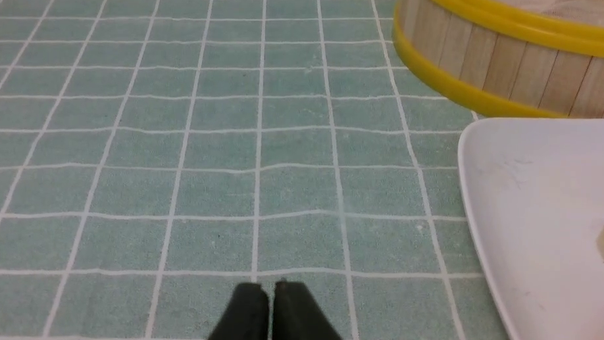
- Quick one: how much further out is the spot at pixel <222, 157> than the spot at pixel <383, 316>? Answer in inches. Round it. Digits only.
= 3
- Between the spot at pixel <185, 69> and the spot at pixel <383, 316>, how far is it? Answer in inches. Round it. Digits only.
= 9
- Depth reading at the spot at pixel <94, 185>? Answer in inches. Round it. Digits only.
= 13
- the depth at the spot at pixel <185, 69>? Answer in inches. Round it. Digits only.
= 17
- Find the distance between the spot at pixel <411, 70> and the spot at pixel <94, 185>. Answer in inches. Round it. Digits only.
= 9
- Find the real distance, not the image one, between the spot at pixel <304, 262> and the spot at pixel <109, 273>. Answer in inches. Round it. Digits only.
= 4
